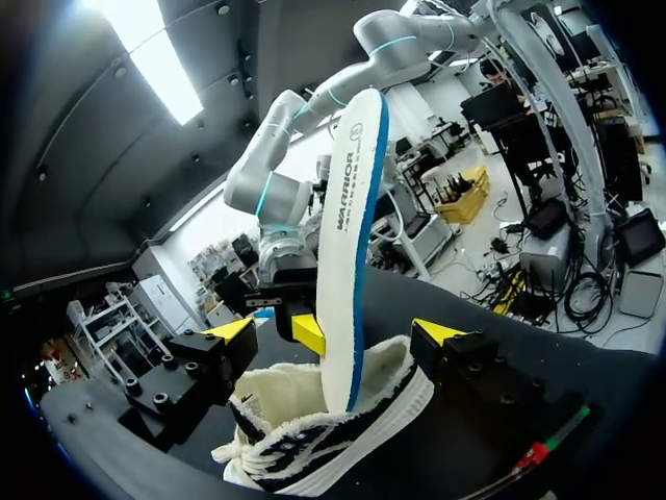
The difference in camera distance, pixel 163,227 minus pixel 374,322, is 339 centimetres.
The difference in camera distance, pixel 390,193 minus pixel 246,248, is -299 centimetres.
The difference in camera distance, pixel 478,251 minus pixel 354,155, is 130 centimetres.
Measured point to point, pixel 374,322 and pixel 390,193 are 119 centimetres apart.
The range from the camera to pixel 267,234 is 39 centimetres.
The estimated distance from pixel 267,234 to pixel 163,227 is 490 centimetres.
